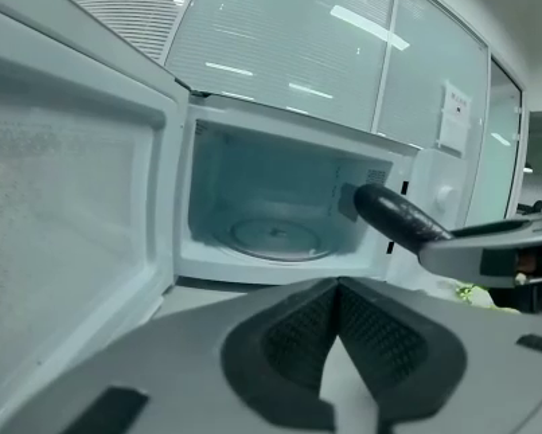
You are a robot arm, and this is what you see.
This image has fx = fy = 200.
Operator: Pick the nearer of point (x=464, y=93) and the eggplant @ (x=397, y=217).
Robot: The eggplant @ (x=397, y=217) sits closer.
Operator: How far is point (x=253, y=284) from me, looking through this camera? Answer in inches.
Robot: Around 12.4 in.
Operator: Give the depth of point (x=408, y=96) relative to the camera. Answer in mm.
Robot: About 841 mm.
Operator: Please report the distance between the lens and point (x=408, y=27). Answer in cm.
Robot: Looks like 69.9 cm.
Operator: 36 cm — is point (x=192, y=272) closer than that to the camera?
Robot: yep
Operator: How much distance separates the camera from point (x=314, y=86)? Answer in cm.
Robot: Point (x=314, y=86) sits about 81.5 cm away.
